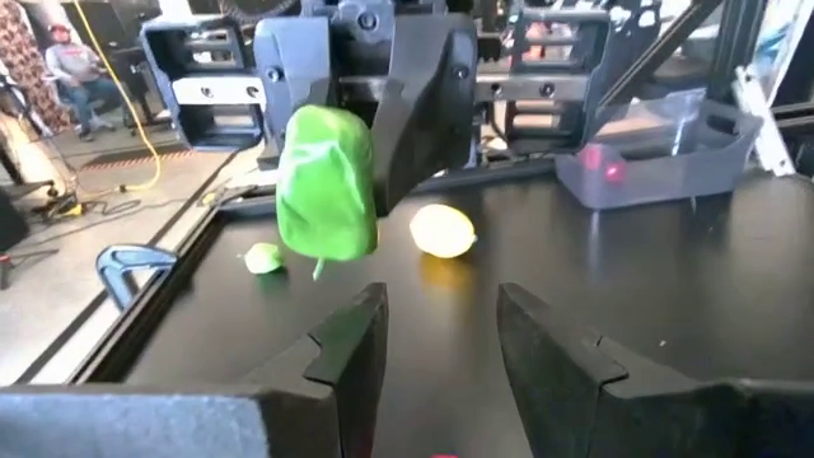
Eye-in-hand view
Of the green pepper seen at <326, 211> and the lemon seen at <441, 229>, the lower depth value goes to the green pepper.
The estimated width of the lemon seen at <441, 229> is 66 millimetres.
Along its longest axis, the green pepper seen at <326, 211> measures 37 millimetres.
